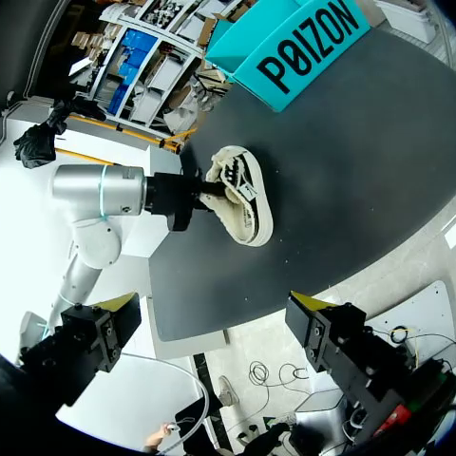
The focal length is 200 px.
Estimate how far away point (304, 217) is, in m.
0.329
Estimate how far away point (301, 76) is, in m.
0.319
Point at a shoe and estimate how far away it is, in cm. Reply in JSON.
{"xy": [244, 213], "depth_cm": 39.5}
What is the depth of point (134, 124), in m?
2.167
